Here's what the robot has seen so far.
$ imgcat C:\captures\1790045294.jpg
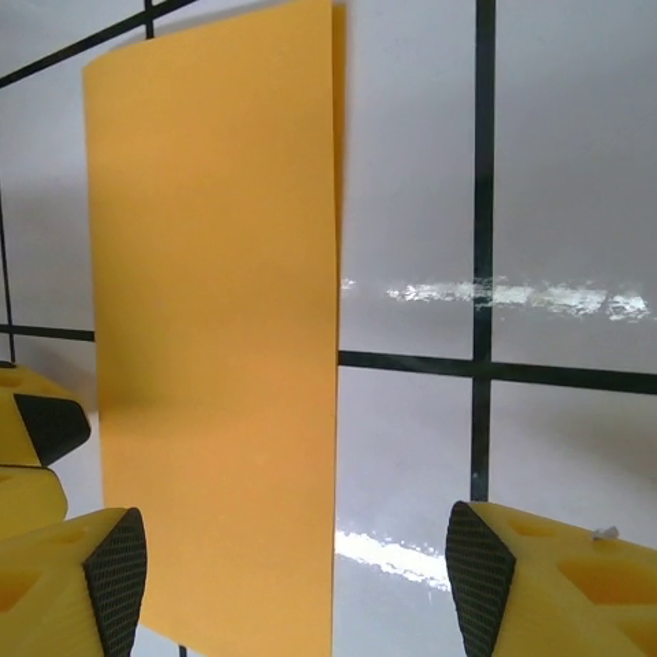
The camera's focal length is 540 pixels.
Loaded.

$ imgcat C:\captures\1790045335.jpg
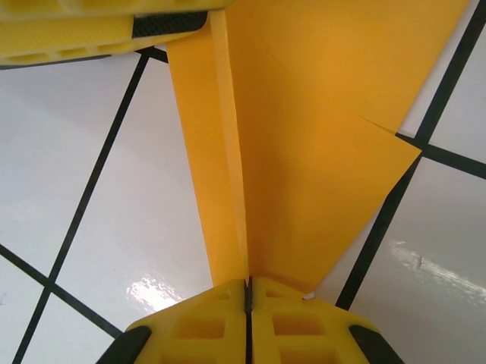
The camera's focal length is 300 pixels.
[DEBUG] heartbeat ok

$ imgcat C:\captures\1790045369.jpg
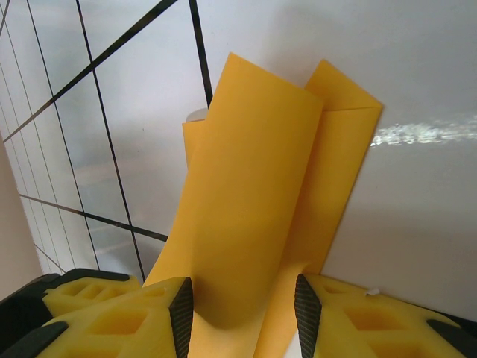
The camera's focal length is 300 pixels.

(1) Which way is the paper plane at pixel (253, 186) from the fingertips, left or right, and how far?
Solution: 0.2 cm right
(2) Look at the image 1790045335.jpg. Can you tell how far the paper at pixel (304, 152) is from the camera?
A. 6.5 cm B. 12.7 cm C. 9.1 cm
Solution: C
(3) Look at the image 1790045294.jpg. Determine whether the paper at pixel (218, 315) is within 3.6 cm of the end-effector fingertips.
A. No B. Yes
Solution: A
